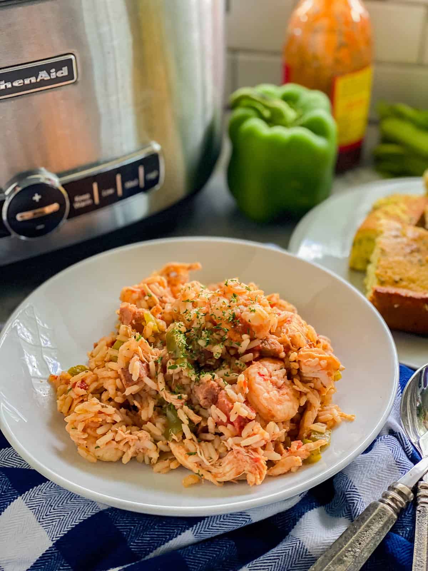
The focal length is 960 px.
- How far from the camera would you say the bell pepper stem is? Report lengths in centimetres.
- ~74 centimeters
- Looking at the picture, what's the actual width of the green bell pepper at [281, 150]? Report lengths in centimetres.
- ~8 centimeters
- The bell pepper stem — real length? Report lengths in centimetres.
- ~5 centimeters
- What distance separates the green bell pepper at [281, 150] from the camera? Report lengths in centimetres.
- ~70 centimeters
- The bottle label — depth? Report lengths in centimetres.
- ~77 centimeters
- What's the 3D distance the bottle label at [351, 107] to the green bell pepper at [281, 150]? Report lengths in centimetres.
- ~10 centimeters
